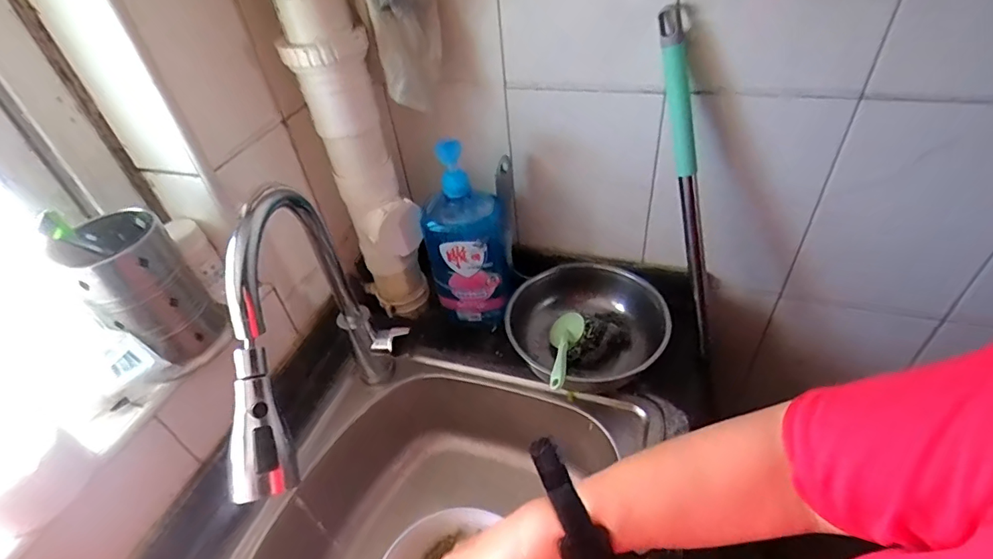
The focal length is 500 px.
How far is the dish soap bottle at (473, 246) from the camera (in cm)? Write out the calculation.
Edges: (452, 138), (477, 326)
Actual span ≈ 26.7 cm
Apparent span = √((477 − 452)² + (326 − 138)²) = 190 px
Depth = focal length × actual span ÷ apparent span = 500 × 26.7 ÷ 190 = 70.3 cm
